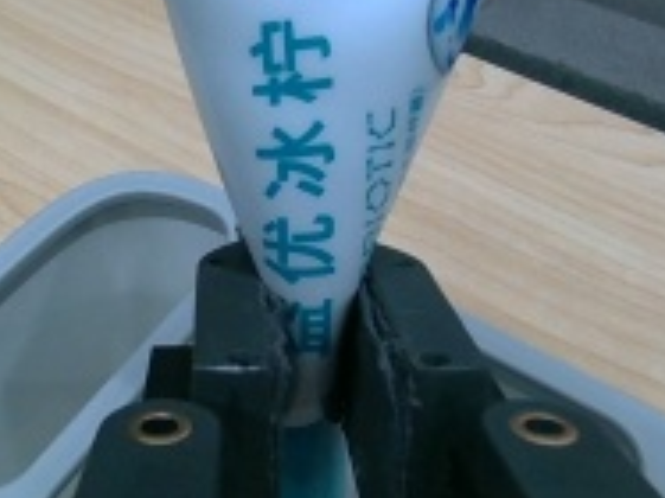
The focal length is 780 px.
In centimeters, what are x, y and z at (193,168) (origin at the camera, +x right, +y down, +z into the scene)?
(-5.6, -3.2, 30.6)

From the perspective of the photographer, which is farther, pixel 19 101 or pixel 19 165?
pixel 19 101

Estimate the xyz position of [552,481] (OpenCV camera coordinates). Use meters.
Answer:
(0.018, 0.019, 0.066)

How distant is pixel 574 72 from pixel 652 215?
107.2 centimetres

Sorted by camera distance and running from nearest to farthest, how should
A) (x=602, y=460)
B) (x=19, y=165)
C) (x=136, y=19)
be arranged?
(x=602, y=460)
(x=19, y=165)
(x=136, y=19)

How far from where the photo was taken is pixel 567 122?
344 mm

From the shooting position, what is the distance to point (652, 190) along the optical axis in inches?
12.76

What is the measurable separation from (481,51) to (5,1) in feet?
3.515

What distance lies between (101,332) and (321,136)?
0.337 ft

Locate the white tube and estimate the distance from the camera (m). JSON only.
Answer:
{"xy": [321, 44], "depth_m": 0.076}

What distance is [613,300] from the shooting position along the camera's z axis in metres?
0.288

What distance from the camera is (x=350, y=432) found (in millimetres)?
96

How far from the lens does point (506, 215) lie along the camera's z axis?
30.7 cm

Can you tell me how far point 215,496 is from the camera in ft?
0.202

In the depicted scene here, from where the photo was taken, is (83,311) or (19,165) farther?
(19,165)

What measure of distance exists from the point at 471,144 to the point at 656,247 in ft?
0.264

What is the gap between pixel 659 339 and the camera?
279 millimetres

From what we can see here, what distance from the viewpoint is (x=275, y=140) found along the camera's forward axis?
8.1 centimetres
